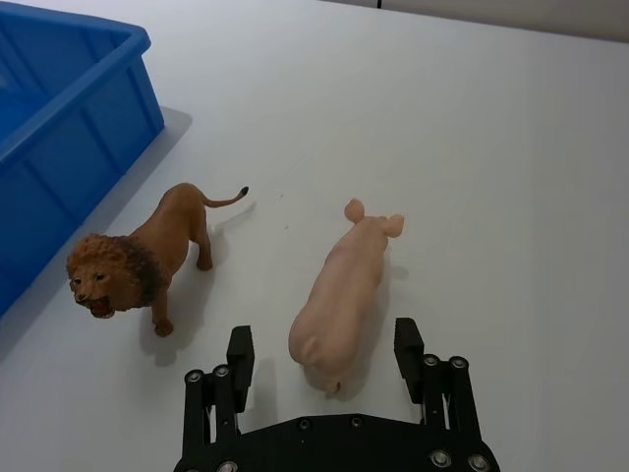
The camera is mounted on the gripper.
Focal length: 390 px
Input: Distance, the spot at pixel (x=171, y=443) to the pig near (x=344, y=285), in inches? Answer in a sentence.
Output: It comes to 4.1 inches.
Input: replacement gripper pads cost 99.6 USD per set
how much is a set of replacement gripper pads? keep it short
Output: 99.6 USD
Input: farther from camera: the spot at pixel (x=23, y=382) than the spot at pixel (x=540, y=46)?
Output: no
Input: depth from camera for the pig near (x=344, y=285)
In inches, please. Answer in a sentence.
Output: It's 6.7 inches away.
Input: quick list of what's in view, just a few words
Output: toy lion, toy pig, plastic bin, gripper
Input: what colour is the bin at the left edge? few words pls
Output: blue
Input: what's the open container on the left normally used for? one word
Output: storage
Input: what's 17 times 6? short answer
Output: 102
